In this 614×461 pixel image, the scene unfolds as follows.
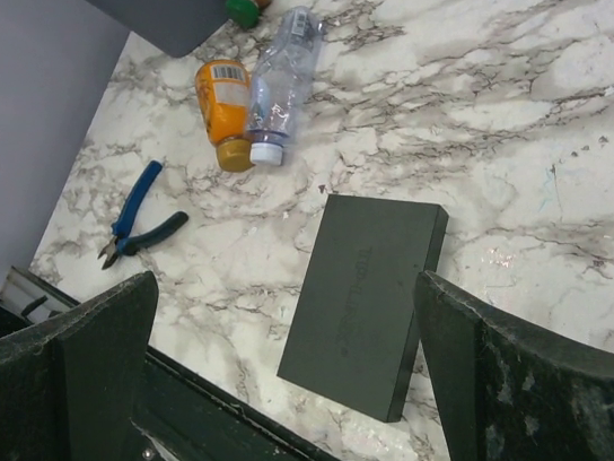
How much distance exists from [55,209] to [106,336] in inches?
27.85

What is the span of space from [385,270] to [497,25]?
0.231 m

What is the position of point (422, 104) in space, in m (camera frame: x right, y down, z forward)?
(0.102, -0.111, 0.389)

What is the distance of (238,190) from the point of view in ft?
1.592

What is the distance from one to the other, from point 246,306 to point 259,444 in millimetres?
122

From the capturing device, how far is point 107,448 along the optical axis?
0.369 ft

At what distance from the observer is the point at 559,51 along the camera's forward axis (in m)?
0.336

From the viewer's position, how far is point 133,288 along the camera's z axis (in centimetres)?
13.2

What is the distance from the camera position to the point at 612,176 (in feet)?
0.956

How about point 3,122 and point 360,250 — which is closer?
point 360,250

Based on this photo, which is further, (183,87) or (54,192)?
(54,192)

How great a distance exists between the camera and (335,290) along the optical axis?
0.352 meters

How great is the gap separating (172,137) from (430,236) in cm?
40.3

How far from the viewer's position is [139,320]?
0.134 metres

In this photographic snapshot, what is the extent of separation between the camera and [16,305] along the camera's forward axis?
685 millimetres

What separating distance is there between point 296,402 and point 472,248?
189mm

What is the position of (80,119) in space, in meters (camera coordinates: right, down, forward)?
(-0.401, -0.197, 0.770)

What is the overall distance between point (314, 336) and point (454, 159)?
18.0 cm

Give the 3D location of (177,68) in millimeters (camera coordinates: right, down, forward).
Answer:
(-189, -236, 637)

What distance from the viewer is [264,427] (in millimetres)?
379

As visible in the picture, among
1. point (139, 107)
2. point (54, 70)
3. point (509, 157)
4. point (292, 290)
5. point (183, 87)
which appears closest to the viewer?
point (509, 157)

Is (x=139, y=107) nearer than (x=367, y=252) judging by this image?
No

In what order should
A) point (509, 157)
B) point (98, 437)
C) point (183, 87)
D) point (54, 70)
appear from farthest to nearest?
point (54, 70)
point (183, 87)
point (509, 157)
point (98, 437)
